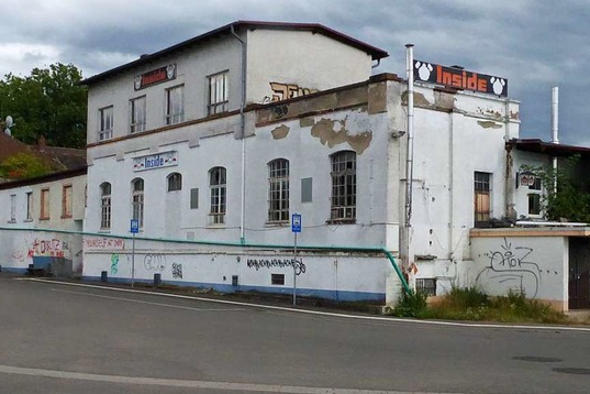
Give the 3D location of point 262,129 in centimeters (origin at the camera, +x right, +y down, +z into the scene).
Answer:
(-111, -227, 2851)

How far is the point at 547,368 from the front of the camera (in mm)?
12570

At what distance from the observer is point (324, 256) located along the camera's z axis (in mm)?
25367

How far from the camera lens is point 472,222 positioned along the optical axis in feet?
85.7

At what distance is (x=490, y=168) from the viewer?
26.5m

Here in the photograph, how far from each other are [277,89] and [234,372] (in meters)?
19.4

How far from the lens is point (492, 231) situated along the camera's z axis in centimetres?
2527

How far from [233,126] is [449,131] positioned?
8.04 m

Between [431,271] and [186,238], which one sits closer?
[431,271]

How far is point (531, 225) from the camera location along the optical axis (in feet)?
83.4

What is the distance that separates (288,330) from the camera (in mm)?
17257

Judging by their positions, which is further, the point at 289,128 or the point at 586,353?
the point at 289,128

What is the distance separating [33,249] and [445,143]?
2645 cm

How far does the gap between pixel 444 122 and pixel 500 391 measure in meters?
16.0

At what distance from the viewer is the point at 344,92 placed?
2551cm

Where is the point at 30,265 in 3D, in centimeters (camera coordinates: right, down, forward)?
(-1362, 353, 4345)

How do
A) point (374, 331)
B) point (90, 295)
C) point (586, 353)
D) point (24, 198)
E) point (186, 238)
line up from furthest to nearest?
point (24, 198), point (186, 238), point (90, 295), point (374, 331), point (586, 353)

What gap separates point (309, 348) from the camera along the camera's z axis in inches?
560

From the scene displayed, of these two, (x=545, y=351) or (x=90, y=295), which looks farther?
(x=90, y=295)

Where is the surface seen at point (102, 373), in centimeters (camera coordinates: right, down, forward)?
(-251, 231, 1106)

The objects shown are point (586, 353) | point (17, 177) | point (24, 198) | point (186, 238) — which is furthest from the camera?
point (17, 177)

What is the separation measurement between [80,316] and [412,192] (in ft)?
33.2

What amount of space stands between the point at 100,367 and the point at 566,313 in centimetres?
1557
